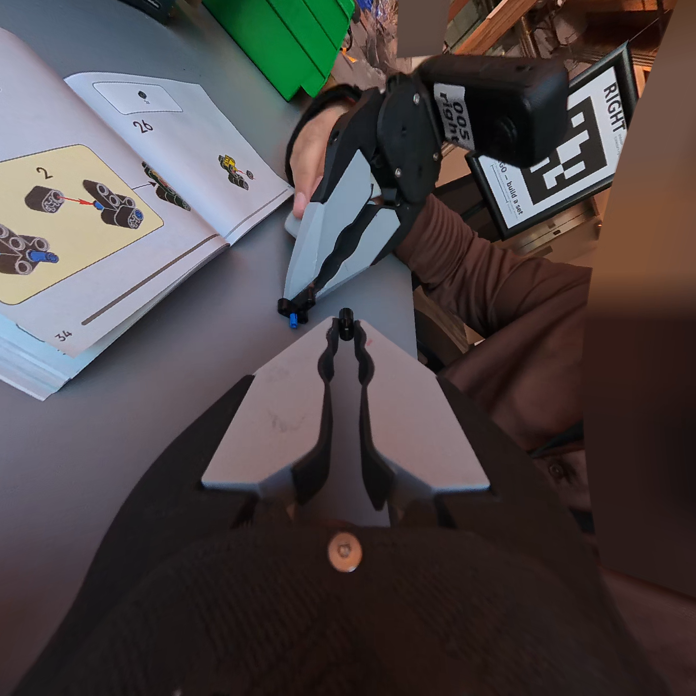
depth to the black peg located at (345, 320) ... 14.1 cm
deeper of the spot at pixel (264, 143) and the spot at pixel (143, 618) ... the spot at pixel (264, 143)
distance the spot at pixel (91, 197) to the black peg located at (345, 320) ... 10.9 cm
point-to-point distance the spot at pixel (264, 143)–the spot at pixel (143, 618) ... 32.4 cm
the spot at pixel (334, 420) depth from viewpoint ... 18.8 cm
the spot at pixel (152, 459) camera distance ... 10.8 cm
